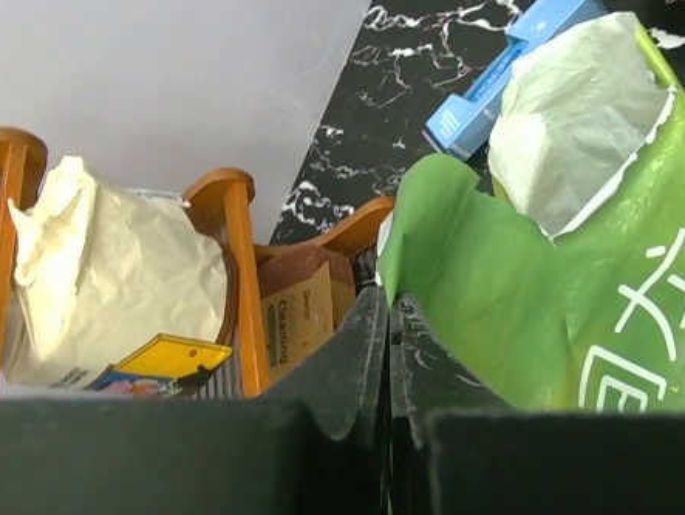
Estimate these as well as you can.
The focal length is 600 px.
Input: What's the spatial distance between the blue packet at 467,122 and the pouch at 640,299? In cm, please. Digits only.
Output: 29.8
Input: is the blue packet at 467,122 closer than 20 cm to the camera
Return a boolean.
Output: false
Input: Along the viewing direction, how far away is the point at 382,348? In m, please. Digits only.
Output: 0.105
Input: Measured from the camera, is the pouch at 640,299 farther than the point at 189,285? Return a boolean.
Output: false
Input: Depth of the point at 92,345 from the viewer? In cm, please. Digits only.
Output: 34.3
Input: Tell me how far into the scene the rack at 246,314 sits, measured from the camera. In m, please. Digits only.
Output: 0.395
